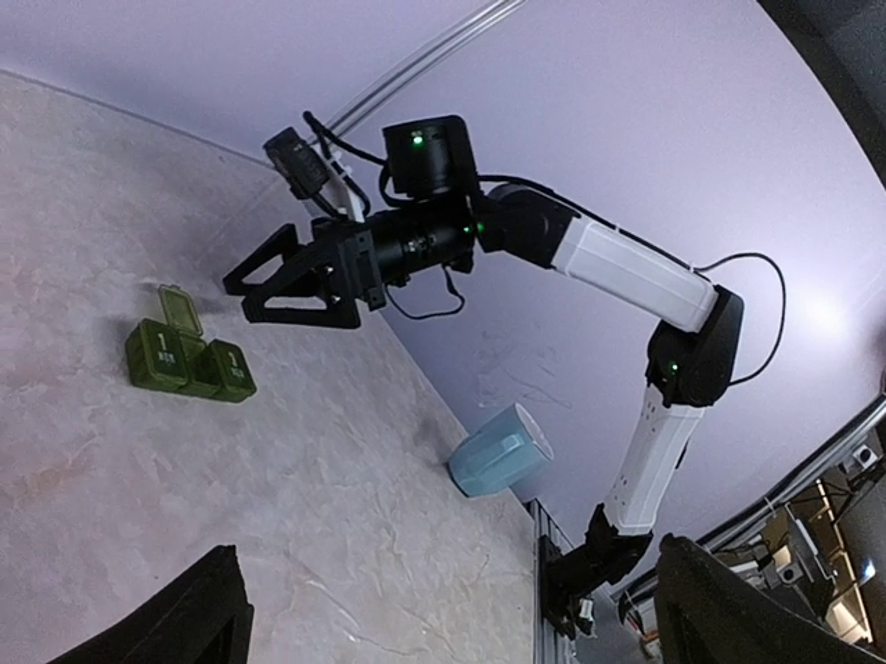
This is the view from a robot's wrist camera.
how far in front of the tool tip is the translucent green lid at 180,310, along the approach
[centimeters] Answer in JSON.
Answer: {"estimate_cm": 21.1}
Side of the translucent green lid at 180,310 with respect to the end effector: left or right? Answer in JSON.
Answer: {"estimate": "left"}
